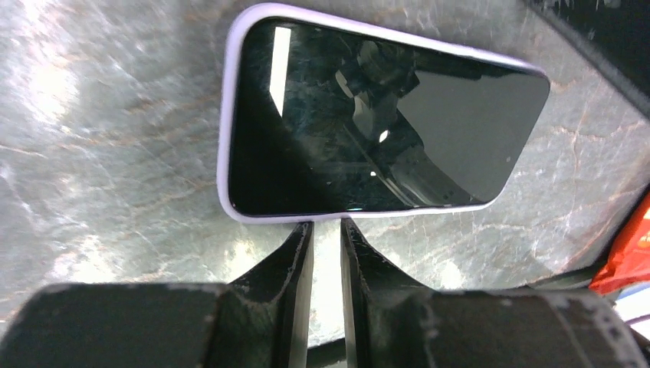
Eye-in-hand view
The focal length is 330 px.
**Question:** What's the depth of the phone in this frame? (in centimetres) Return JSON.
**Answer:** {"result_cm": 13.0}

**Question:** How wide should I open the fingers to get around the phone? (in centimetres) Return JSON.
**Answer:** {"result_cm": 8.1}

